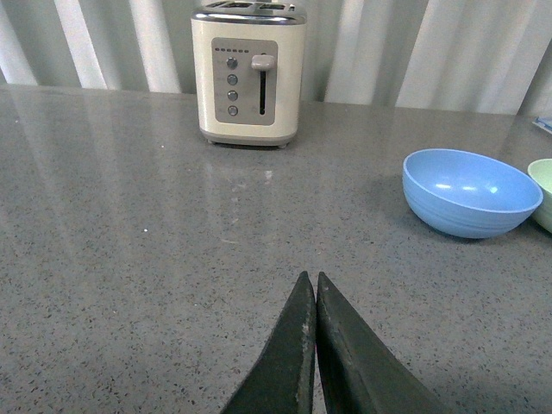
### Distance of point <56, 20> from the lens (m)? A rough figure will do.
0.70

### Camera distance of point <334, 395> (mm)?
77

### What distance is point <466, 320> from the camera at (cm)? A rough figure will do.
27

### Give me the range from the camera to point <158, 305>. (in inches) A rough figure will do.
11

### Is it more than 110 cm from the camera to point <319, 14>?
No

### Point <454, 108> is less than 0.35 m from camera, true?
No

